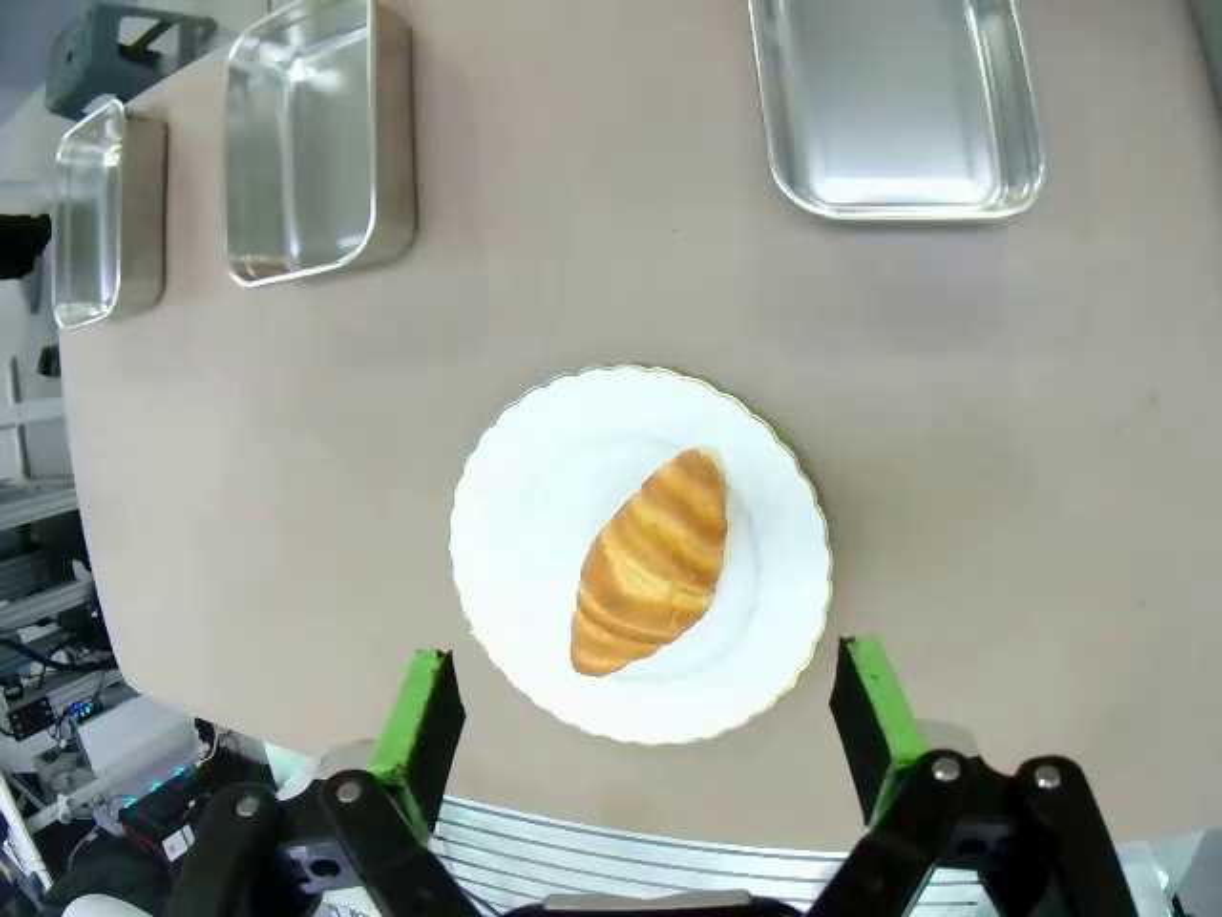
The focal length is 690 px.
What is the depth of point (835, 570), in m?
0.36
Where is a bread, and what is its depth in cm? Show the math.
Location: (653, 558)
Opposite edges: (588, 551), (719, 576)
Size in pixels = sqrt((719 - 588)^2 + (576 - 551)^2) = 133 px
True size ≈ 6.9 cm
Distance = focal length * true size / size in pixels = 690 * 6.9 / 133 = 35.8 cm
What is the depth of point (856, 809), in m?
0.38
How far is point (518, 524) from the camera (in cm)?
39.9
